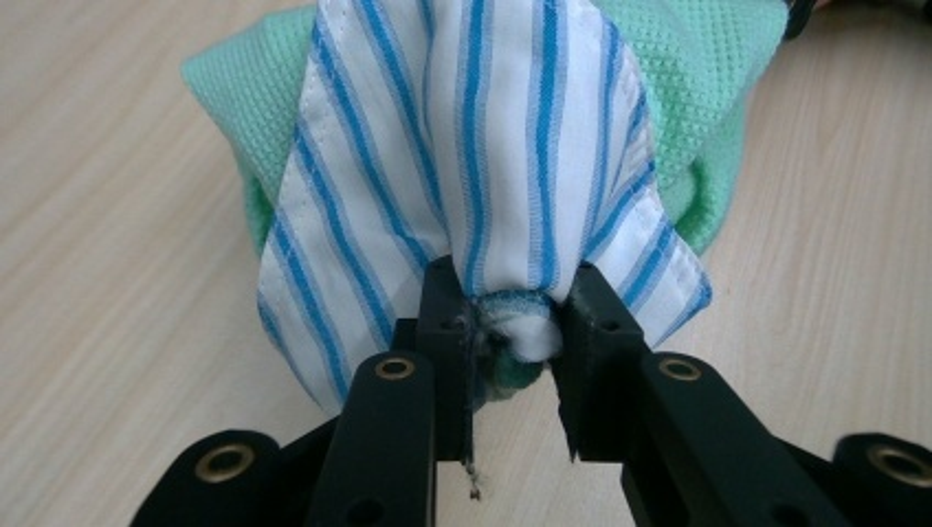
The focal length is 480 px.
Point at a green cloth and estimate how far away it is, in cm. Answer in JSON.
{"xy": [704, 40], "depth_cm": 9.8}
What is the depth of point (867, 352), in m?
0.201
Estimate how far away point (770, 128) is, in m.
0.238
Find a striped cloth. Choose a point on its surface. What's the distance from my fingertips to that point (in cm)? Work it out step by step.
Where the fingertips would meet: at (506, 295), depth ≈ 11.4 cm
Striped cloth: at (471, 157), depth ≈ 8.3 cm
Ahead = object depth - fingertip depth = 8.3 - 11.4 = -3.1 cm
Right of the fingertips ≈ -0.9 cm
Down from the fingertips ≈ -2.6 cm
Distance = √(ahead² + right² + down²) = √((-3.1)² + (-0.9)² + (-2.6)²) = 4.1 cm
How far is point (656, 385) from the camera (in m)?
0.068
